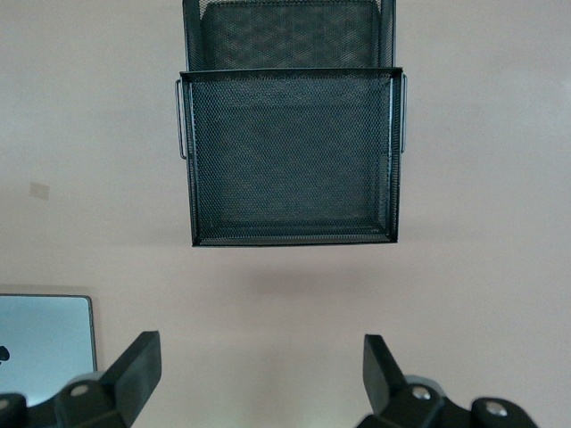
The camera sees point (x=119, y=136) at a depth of 0.539 meters.
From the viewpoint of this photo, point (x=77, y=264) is 0.573 meters away.
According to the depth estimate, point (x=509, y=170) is 0.548 meters from the camera.
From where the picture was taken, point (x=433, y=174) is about 0.549 meters away.
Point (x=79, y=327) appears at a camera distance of 0.585 meters.
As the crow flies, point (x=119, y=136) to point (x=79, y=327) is 0.332 meters.
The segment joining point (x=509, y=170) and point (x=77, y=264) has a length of 0.725 meters.
